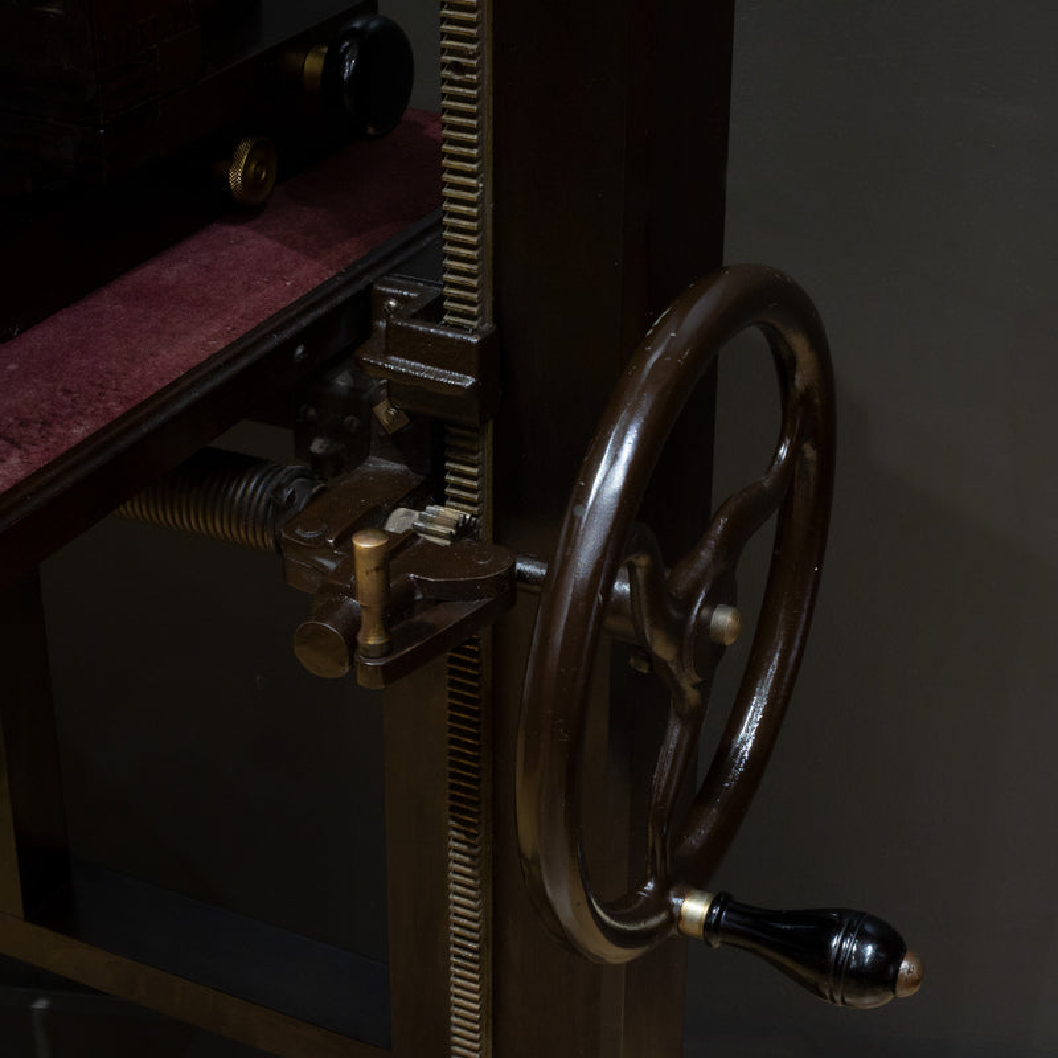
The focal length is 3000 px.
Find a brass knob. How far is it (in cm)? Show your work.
Location: (253, 171)
Edges: (247, 205), (258, 136)
Size in pixels = sqrt((258 - 247)^2 + (205 - 136)^2) = 70 px
Real size ≈ 3.5 cm
Distance = focal length * real size / size in pixels = 3000 * 3.5 / 70 = 150.0 cm
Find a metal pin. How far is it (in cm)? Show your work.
Location: (372, 591)
Edges: (369, 529), (374, 656)
Size in pixels = sqrt((374 - 369)^2 + (656 - 529)^2) = 127 px
Real size ≈ 5.5 cm
Distance = focal length * real size / size in pixels = 3000 * 5.5 / 127 = 129.9 cm
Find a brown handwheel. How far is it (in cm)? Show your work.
Location: (691, 652)
Edges: (685, 933), (706, 277)
Size in pixels = sqrt((706 - 685)^2 + (933 - 277)^2) = 656 px
Real size ≈ 28.6 cm
Distance = focal length * real size / size in pixels = 3000 * 28.6 / 656 = 130.8 cm
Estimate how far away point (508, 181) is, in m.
1.37
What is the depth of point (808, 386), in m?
1.37
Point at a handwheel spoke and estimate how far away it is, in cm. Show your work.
Location: (741, 519)
Edges: (680, 601), (802, 405)
Size in pixels = sqrt((802 - 680)^2 + (601 - 405)^2) = 231 px
Real size ≈ 10.3 cm
Distance = focal length * real size / size in pixels = 3000 * 10.3 / 231 = 133.8 cm
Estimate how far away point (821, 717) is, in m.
2.02
